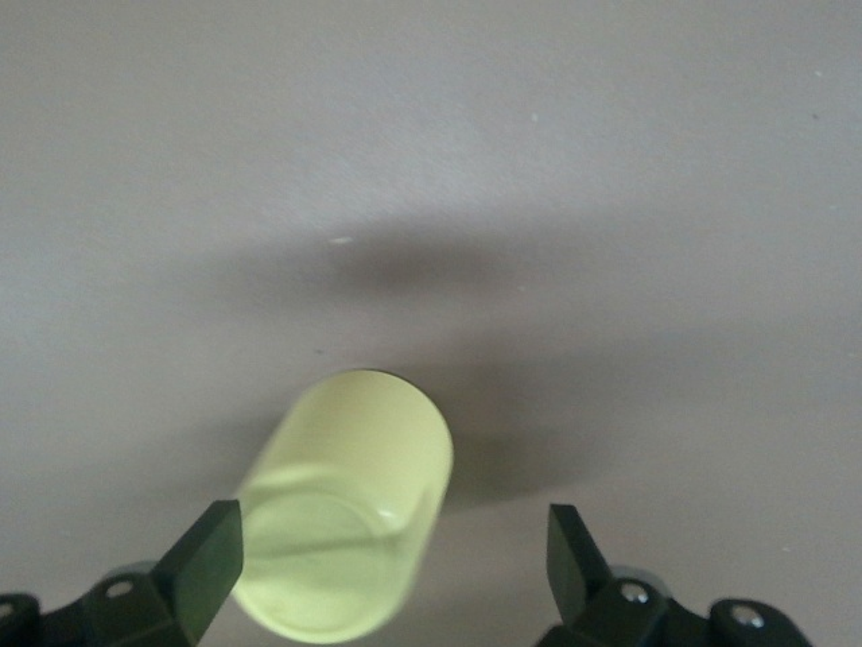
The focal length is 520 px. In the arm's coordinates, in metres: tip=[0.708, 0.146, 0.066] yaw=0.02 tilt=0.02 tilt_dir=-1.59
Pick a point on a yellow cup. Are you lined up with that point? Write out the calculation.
Yellow cup: at (342, 492)
Spot straight below the gripper: (399, 515)
Error right in the picture ≈ -0.014 m
Error up in the picture ≈ 0.016 m
Picture right, in the arm's axes = (cos(yaw), sin(yaw)) = (cos(0.02), sin(0.02)) = (1.000, 0.020)
Picture up, in the arm's axes = (-sin(yaw), cos(yaw)) = (-0.020, 1.000)
Move = error right × picture right + error up × picture up = -0.014 × (1.000, 0.020) + 0.016 × (-0.020, 1.000) = (-0.014, 0.016) m
Goal = tip + move = (0.708, 0.146) + (-0.014, 0.016) = (0.694, 0.162) m
Length of the move = √((-0.014)² + 0.016²) = 0.021 m
Lined up (within 0.02 m)? 0.021 ≥ 0.02, so no
